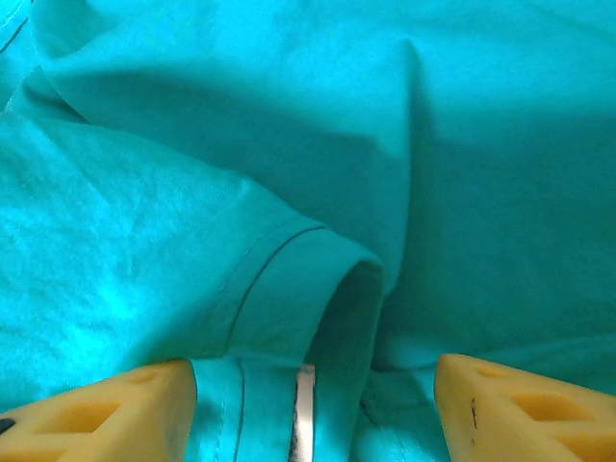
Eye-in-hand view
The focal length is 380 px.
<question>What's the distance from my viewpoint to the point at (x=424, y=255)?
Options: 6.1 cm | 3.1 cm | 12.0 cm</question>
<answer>12.0 cm</answer>
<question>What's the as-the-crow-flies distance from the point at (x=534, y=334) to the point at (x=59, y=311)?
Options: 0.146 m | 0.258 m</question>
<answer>0.146 m</answer>
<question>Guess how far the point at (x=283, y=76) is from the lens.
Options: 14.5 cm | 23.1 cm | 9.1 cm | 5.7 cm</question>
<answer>14.5 cm</answer>
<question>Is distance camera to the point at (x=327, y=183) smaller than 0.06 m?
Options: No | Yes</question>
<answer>No</answer>
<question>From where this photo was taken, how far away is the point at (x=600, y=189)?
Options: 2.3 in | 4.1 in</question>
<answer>4.1 in</answer>
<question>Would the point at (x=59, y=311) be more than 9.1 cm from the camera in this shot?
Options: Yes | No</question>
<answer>Yes</answer>
